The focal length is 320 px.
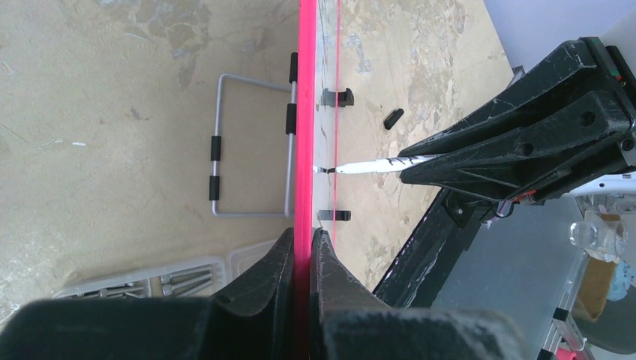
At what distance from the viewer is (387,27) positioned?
485 millimetres

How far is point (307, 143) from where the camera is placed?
0.109 m

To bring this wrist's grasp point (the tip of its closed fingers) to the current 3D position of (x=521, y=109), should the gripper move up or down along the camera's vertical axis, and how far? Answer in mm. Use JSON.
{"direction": "up", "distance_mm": 69}

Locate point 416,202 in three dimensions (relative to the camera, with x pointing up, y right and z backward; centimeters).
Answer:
(-3.2, 15.1, -52.0)

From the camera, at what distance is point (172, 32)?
32.1 cm

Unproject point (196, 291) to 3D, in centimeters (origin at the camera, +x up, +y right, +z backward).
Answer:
(-11.2, -13.1, -33.0)

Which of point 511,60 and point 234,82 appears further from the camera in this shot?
point 511,60

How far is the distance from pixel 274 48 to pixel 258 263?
0.340 metres

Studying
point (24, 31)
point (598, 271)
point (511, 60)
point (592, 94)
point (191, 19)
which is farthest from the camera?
point (598, 271)

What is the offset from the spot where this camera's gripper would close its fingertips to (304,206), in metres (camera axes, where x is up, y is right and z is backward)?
(0.016, 0.002, 0.040)

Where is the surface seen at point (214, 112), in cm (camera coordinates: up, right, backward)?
(7.5, -11.6, -34.4)

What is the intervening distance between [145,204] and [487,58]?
65.3cm

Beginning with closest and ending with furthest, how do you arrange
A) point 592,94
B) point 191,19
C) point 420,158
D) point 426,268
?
point 592,94 < point 420,158 < point 191,19 < point 426,268

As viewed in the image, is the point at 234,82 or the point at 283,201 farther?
the point at 283,201

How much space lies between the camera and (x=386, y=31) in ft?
1.586

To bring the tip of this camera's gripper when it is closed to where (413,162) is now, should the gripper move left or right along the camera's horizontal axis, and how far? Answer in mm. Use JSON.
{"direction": "right", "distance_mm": 72}

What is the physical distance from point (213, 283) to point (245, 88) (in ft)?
0.708

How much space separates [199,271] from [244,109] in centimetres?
18.2

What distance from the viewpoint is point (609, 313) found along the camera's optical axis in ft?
3.899

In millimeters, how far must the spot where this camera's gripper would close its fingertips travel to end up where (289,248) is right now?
35

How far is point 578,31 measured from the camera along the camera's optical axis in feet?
1.963

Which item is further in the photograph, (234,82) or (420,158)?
(234,82)

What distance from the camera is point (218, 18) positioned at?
1.135 ft

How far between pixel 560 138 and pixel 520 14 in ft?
1.999

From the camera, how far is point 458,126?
215 mm

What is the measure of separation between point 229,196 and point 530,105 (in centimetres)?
28.5

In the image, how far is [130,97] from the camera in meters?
0.301
